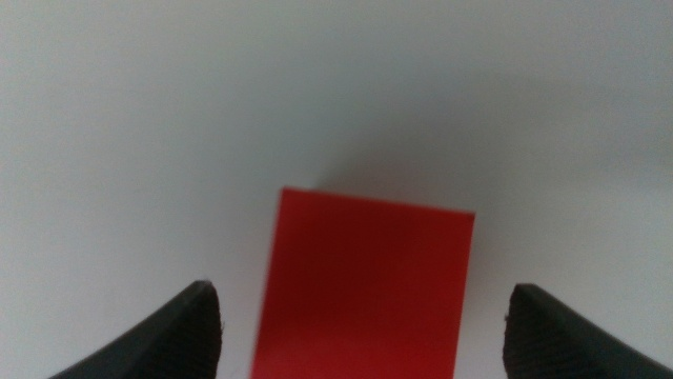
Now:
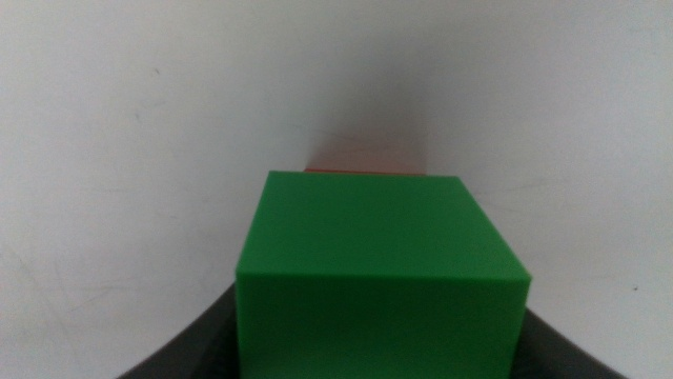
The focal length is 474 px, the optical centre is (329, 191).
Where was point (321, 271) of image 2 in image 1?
moved
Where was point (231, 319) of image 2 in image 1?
on the gripper
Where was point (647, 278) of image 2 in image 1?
out of view
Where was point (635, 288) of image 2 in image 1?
out of view
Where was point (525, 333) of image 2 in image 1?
on the gripper
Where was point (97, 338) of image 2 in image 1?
out of view
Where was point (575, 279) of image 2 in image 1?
out of view
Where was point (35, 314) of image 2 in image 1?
out of view
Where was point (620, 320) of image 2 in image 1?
out of view
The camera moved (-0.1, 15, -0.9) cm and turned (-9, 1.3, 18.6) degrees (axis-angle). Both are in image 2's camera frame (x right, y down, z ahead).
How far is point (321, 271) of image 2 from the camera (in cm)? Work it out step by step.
Match in image 1: it moved, so can't triangulate
Depth: about 8.8 cm
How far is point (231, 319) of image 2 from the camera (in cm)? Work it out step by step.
Match in image 1: it moves with the camera, so can't triangulate
Depth: about 9.5 cm
